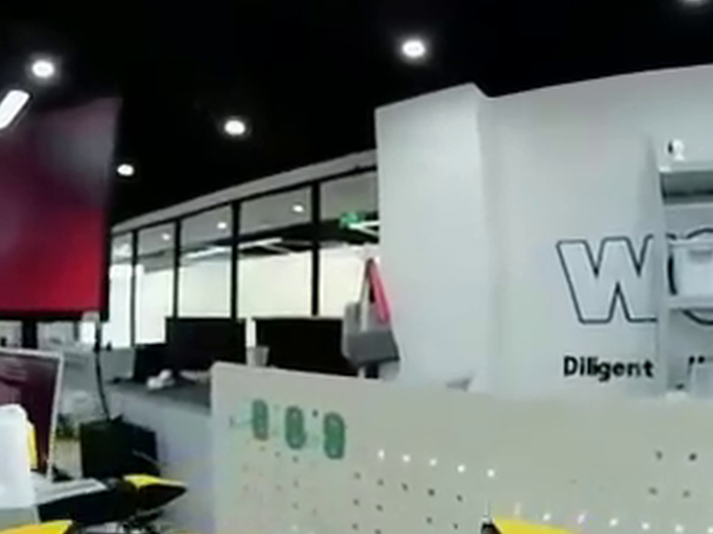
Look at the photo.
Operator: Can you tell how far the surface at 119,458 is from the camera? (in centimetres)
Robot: 228.3
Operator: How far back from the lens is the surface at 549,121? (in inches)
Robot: 106.4
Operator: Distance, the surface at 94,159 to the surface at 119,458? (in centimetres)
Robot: 220.7
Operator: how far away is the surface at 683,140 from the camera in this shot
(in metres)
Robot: 2.205
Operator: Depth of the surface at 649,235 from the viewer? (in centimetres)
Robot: 230.9
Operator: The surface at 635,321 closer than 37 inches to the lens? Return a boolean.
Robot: False
